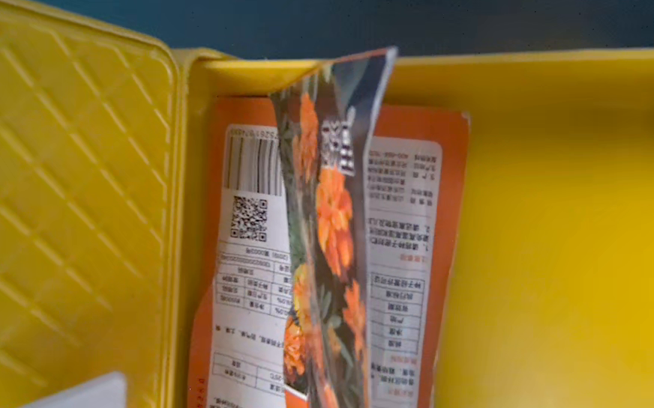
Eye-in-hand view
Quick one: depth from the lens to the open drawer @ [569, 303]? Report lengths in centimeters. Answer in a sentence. The camera is 17.3 centimetres from the open drawer @ [569, 303].
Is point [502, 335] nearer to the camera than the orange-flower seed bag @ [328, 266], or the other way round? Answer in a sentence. The orange-flower seed bag @ [328, 266] is nearer.
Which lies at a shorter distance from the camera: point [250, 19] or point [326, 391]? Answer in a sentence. Point [326, 391] is closest.
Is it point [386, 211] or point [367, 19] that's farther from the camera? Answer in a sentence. Point [367, 19] is further away.
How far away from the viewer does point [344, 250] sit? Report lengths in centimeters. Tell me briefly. 9.9 centimetres or so.
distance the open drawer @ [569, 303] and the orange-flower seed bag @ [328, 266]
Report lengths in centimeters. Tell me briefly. Best guess: 11.1 centimetres.
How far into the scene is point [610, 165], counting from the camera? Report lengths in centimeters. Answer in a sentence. It's 16.5 centimetres away.
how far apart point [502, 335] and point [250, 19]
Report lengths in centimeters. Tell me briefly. approx 23.3 centimetres
